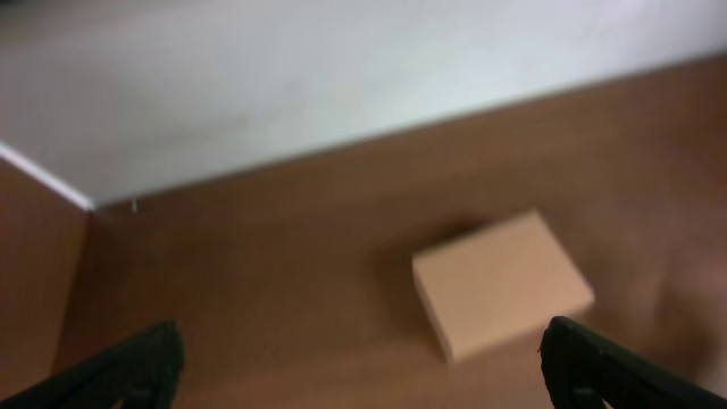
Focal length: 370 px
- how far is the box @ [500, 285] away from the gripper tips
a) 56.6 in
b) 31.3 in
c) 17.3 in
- c
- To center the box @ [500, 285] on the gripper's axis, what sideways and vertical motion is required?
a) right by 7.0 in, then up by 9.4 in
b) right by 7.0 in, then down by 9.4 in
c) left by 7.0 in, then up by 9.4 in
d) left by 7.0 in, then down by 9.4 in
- b
